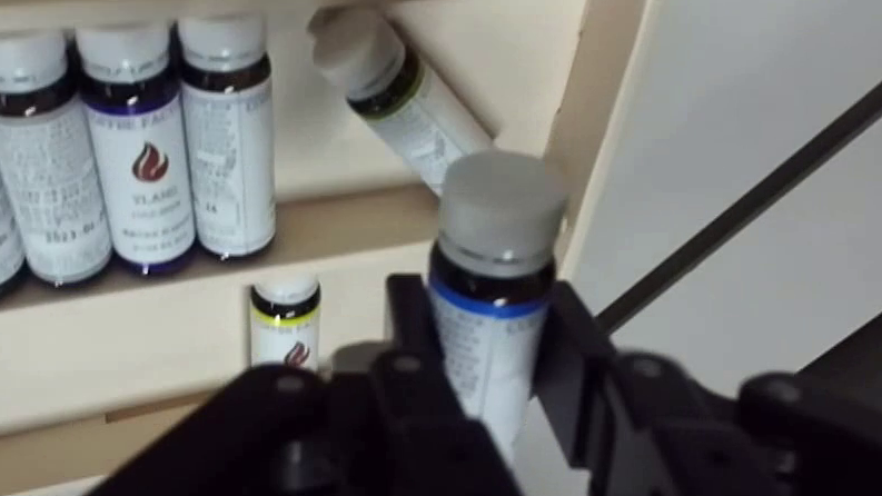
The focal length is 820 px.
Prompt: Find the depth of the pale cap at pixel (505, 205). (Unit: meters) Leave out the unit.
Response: 0.148

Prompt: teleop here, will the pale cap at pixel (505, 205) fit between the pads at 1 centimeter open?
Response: Nope.

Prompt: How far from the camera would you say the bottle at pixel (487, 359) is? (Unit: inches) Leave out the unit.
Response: 6.2

